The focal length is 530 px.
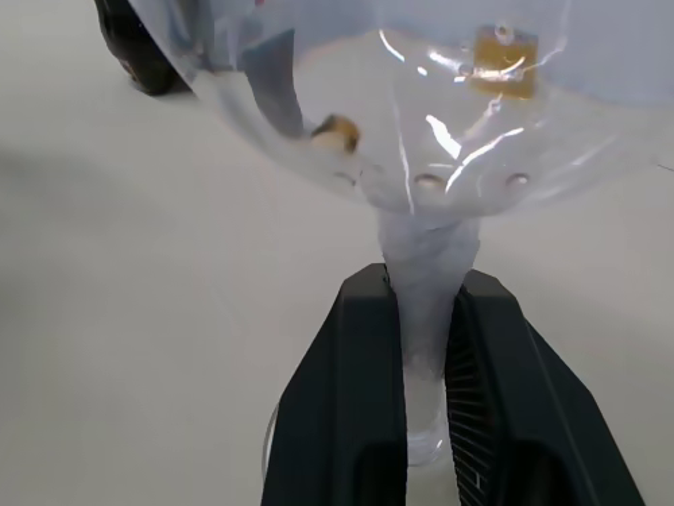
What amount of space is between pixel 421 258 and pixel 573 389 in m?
0.026

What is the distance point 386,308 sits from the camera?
0.075m

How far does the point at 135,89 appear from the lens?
0.881ft

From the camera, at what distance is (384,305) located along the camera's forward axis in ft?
0.247

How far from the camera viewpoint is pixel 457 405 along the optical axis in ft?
0.252

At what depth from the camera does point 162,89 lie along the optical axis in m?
0.265

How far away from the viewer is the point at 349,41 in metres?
0.074

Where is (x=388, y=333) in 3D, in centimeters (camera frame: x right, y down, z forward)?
(0.7, 1.1, 7.1)

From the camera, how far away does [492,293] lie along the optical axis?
7.8cm

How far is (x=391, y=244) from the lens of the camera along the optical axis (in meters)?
0.076

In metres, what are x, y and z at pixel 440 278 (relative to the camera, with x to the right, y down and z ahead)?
(0.015, 0.004, 0.078)

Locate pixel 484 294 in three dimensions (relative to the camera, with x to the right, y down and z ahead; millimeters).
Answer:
(22, 6, 78)

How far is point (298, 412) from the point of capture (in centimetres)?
6.4
